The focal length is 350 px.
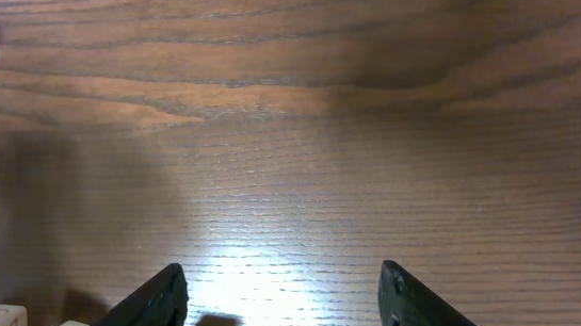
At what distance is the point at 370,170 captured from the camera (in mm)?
200

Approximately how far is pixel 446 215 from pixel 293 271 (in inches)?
3.64

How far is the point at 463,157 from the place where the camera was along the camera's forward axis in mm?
195

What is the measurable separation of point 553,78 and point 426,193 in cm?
9.0

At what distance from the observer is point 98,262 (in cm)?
21.9

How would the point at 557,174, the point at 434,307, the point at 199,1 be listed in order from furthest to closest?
the point at 199,1 → the point at 557,174 → the point at 434,307

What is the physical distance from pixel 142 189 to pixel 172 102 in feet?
0.190

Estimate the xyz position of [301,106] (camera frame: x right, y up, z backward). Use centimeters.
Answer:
(0.6, 3.3, -20.4)

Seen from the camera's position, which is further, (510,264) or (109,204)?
(109,204)

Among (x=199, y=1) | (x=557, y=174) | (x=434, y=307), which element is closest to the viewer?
(x=434, y=307)

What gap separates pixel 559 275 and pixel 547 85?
0.335ft

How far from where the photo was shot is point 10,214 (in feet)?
0.741

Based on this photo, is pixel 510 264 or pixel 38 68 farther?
pixel 38 68

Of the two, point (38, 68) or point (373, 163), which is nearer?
point (373, 163)

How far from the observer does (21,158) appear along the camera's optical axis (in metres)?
0.225

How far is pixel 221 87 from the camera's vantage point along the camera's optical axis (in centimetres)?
20.9

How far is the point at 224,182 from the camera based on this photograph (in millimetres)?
210

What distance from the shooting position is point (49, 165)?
222 mm

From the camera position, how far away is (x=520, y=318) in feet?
0.630

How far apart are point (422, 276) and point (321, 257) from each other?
5.8 centimetres

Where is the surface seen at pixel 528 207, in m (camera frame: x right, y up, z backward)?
(0.129, -0.024, -0.191)

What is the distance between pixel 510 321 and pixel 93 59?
29.4cm

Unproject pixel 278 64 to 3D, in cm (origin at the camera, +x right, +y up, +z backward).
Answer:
(-0.7, 5.8, -20.5)
